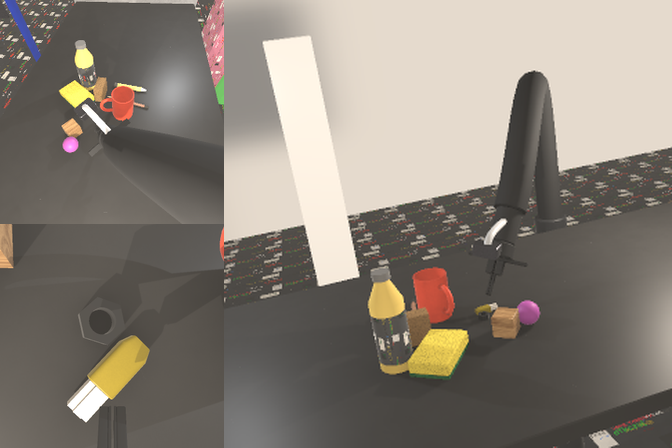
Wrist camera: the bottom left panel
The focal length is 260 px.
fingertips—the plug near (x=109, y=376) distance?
around 0.022 m
